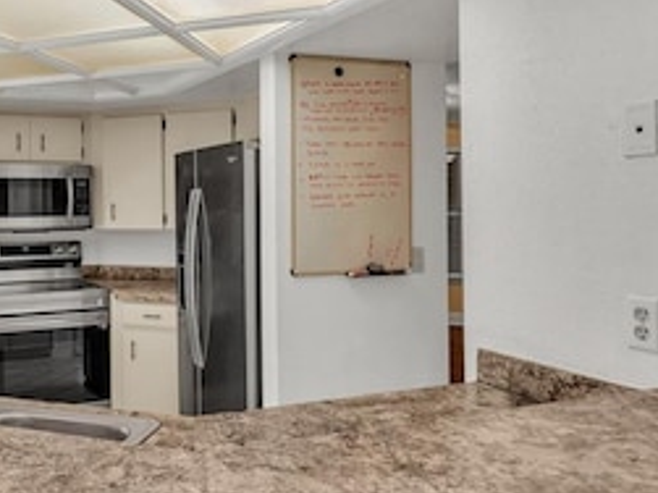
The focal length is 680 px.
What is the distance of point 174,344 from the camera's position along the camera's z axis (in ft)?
12.7

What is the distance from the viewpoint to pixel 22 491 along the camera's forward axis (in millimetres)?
789

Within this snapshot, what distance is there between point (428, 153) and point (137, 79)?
4.69 ft

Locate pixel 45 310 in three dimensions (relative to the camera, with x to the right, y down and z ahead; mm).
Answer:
(-1720, 395, 3867)

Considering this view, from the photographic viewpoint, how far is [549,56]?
71.2 inches

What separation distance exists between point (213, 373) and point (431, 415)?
2.27 meters

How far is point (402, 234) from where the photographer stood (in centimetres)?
319

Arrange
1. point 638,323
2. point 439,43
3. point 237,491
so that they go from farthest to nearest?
point 439,43 > point 638,323 > point 237,491

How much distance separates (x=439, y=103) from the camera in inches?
128

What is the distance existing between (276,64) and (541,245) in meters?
1.49

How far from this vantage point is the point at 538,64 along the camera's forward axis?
6.01ft

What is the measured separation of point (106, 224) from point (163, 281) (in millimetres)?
566

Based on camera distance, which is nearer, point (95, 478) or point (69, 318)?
point (95, 478)

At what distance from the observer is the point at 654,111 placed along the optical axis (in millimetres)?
1600

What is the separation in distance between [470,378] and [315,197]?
118 cm

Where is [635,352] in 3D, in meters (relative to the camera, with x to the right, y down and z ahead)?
(0.62, 0.22, 1.68)

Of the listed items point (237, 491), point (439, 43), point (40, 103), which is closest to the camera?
point (237, 491)

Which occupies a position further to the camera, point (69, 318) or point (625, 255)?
point (69, 318)

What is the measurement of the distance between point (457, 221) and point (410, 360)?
926 mm

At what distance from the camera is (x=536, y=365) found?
188 centimetres

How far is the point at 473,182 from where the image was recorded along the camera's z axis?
6.72 feet

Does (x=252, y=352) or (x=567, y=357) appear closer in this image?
(x=567, y=357)

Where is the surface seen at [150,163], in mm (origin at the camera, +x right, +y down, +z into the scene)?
(-1151, -530, 4193)
